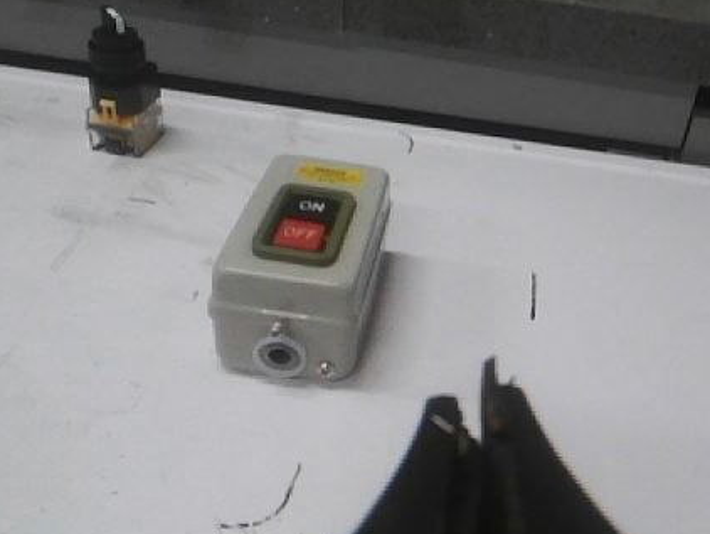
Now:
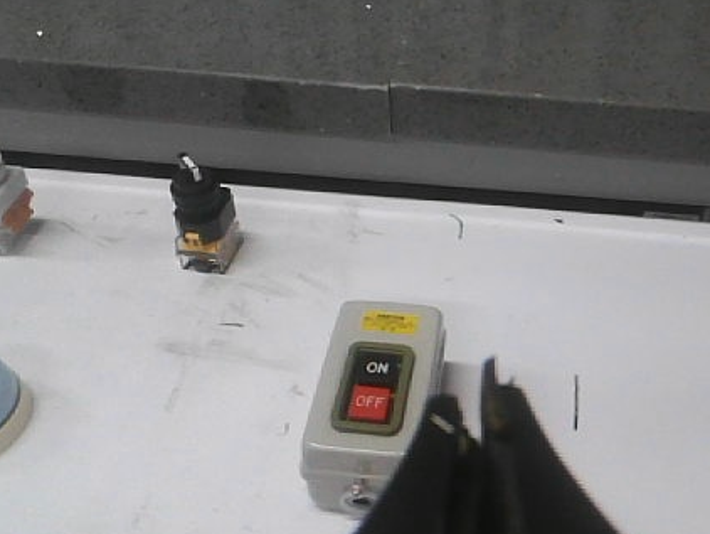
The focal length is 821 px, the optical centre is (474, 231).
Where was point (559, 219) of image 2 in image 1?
[517, 147]
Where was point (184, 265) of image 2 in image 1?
[94, 145]
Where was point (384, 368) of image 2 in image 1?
[319, 207]
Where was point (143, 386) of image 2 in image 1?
[27, 245]
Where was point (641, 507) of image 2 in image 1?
[606, 392]
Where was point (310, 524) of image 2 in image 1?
[214, 387]
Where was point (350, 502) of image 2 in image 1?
[266, 357]
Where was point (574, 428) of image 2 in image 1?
[531, 318]
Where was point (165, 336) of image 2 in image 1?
[61, 203]
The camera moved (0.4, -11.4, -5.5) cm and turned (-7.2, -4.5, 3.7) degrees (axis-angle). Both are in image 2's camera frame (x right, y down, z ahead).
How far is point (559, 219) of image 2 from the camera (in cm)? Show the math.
Match in image 1: (517, 147)
Lens distortion: small
With the camera's turn undone = (517, 147) rotated by (7.2, 4.5, -3.7) degrees = (575, 35)
Parallax in y = 35 - 219 = -184 px
Pixels from centre = 35 - 231 = -196 px
Depth = (focal length · move down - pixels from centre · move ahead) / parallax = (821 · (-11.4) - (-196) · (-5.5)) / (-184) = (-9359.4 - 1078) / (-184) = -10437.4 / (-184) = 56.7 cm
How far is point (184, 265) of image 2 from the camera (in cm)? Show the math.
Match in image 1: (94, 145)
Lens distortion: small
With the camera's turn undone = (94, 145) rotated by (7.2, 4.5, -3.7) degrees = (155, 66)
Parallax in y = 66 - 265 = -199 px
Pixels from centre = 66 - 231 = -165 px
Depth = (focal length · move down - pixels from centre · move ahead) / parallax = (821 · (-11.4) - (-165) · (-5.5)) / (-199) = (-9359.4 - 907.5) / (-199) = -10266.9 / (-199) = 51.6 cm
